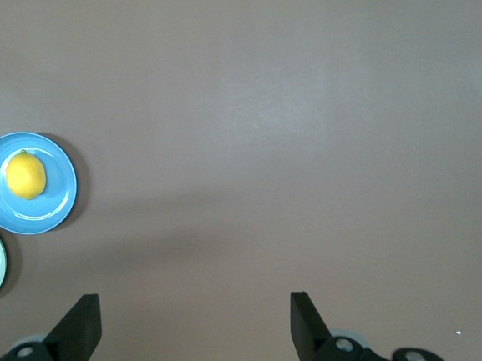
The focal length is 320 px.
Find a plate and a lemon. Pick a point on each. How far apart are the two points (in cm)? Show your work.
Plate: at (62, 190), depth ≈ 62.6 cm
Lemon: at (24, 176), depth ≈ 57.1 cm
Offset in the image plane ≈ 4.9 cm
Depth offset = 62.6 - 57.1 = 5.5 cm
Straight-line distance = √(offset in the image plane² + depth offset²) = √(4.9² + 5.5²) = 7.4 cm
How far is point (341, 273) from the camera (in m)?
0.640
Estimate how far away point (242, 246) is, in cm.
63.9
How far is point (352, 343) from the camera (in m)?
0.103
